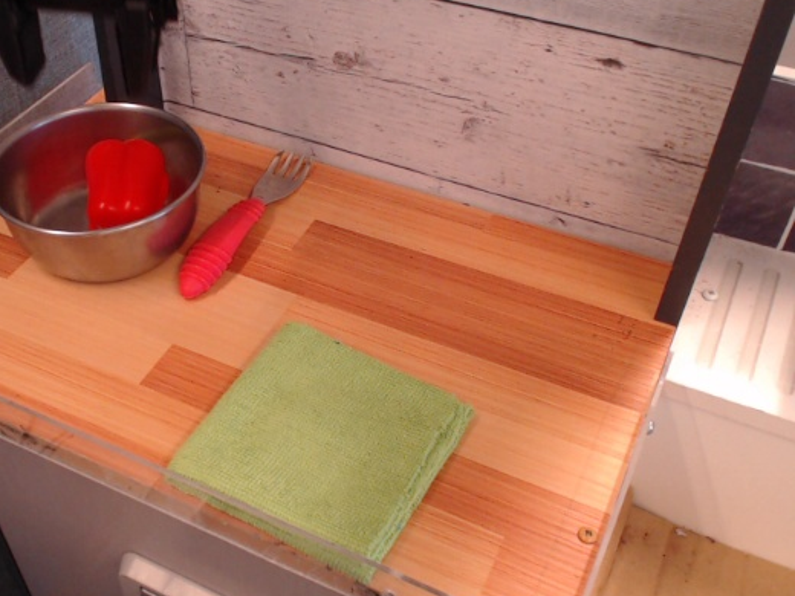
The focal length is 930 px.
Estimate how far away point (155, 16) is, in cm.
43.0
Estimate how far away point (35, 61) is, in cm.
46.5
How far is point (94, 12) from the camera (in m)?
0.432
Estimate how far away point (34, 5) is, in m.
0.433
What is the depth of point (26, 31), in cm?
45.0
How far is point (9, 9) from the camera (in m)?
0.428
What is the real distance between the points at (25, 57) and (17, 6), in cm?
2.5
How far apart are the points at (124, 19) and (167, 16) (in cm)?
2.0
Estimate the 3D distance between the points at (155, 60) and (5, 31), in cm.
7.2
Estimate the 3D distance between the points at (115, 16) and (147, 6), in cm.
1.7
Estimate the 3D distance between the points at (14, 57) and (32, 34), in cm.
1.9
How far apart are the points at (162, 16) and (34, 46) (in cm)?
7.6
